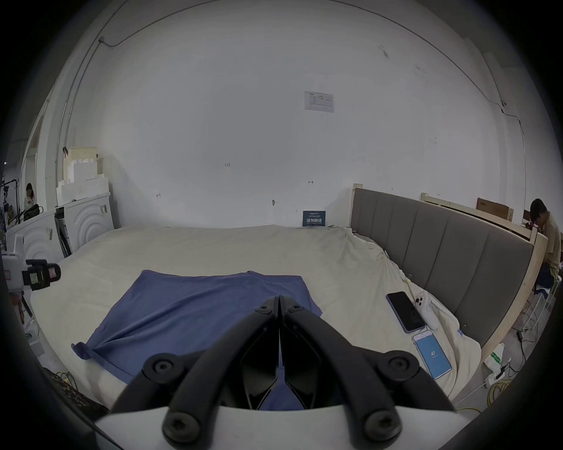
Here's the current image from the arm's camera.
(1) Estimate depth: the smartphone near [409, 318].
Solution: Maybe 34.2 centimetres.
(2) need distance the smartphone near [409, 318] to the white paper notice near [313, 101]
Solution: I'd say 138.5 centimetres.
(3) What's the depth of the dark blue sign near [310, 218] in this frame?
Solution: Estimated at 126.8 centimetres.
